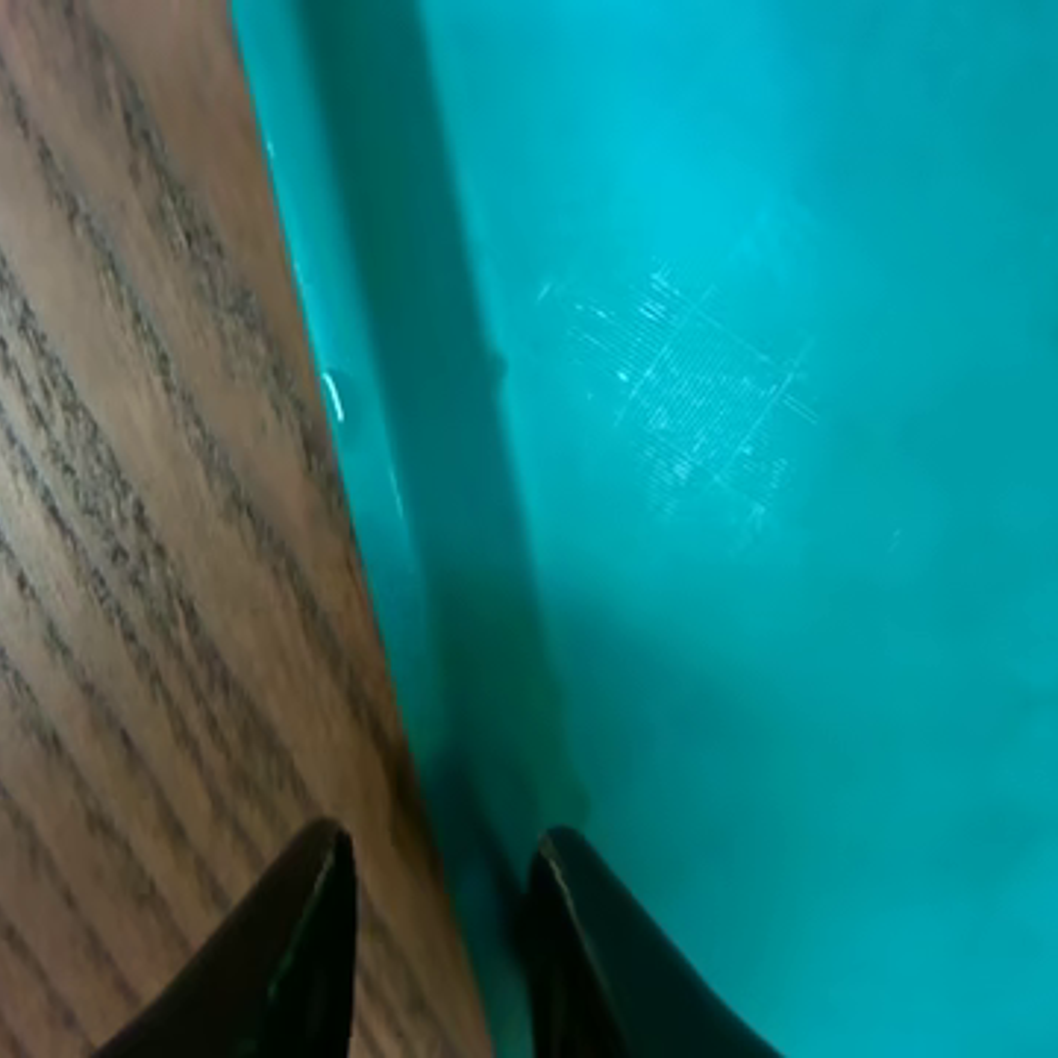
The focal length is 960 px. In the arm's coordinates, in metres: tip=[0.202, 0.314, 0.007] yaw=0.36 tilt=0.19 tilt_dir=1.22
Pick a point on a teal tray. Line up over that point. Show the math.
Teal tray: pixel (844, 304)
Where the gripper would land: (421, 809)
Gap right in the image ≈ 0.043 m
Gap up in the image ≈ 0.054 m
Image right, in the arm's axes = (cos(yaw), sin(yaw)) = (cos(0.36), sin(0.36)) = (0.936, 0.352)
Image up, in the arm's axes = (-sin(yaw), cos(yaw)) = (-0.352, 0.936)
Move = gap right × image right + gap up × image up = 0.043 × (0.936, 0.352) + 0.054 × (-0.352, 0.936) = (0.021, 0.066) m
New position = tip + move = (0.202, 0.314) + (0.021, 0.066) = (0.223, 0.380) m
Distance to move = √(0.021² + 0.066²) = 0.069 m
Lined up already (within 0.02 m)? 0.069 ≥ 0.02, so no
